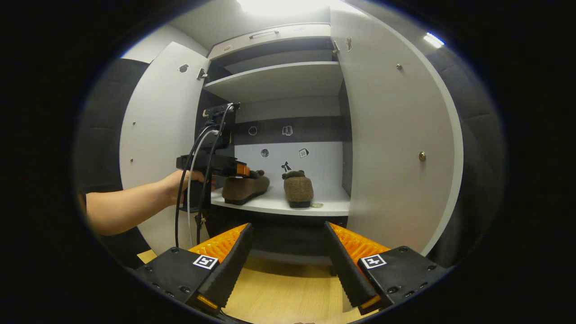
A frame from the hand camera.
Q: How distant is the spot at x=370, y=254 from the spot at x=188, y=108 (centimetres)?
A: 54.2 cm.
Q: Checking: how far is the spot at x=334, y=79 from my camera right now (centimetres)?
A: 39.5 cm.
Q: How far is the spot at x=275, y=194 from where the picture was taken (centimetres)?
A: 47.9 cm.
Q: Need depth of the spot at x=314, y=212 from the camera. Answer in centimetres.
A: 31.6 cm.
